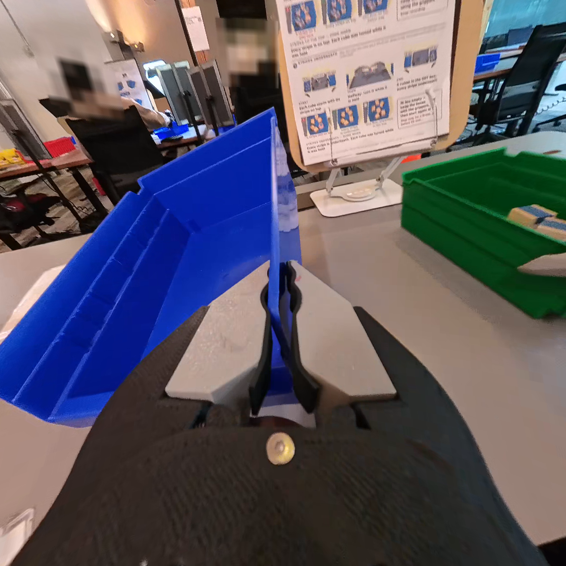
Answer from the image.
### What's the camera depth reading for pixel (43,198)?
Options: 188.9 inches | 82.0 inches | 54.0 inches | 124.5 inches
82.0 inches

### So how far is the green bin located at (459,220) from pixel (112,232)?
Options: 10.3 inches | 17.5 inches
17.5 inches

### Distance of the empty blue bin located at (214,245) from the lens?
Options: 27.8 inches | 2.9 inches | 13.1 inches | 6.2 inches
13.1 inches

### What's nearer the camera in this picture, pixel (15,60) or the grey table located at (454,348)?
Options: pixel (15,60) | the grey table located at (454,348)
the grey table located at (454,348)

### Of pixel (3,540) and the green bin located at (459,220), which is a longer way from the camera?
Options: the green bin located at (459,220) | pixel (3,540)
the green bin located at (459,220)

